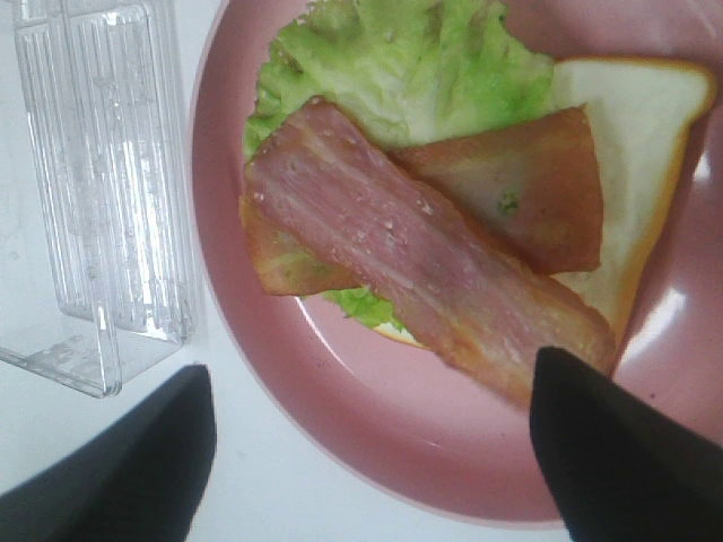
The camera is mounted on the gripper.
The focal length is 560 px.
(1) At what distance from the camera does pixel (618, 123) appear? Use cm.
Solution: Close to 14.7 cm.
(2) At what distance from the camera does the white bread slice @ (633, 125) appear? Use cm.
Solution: It's about 14.5 cm away.
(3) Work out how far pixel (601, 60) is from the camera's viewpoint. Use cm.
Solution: Close to 14.8 cm.
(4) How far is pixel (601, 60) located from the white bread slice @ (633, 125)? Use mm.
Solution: I'd say 19 mm.
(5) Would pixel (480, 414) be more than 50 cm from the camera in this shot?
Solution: No
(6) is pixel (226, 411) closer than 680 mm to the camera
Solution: Yes
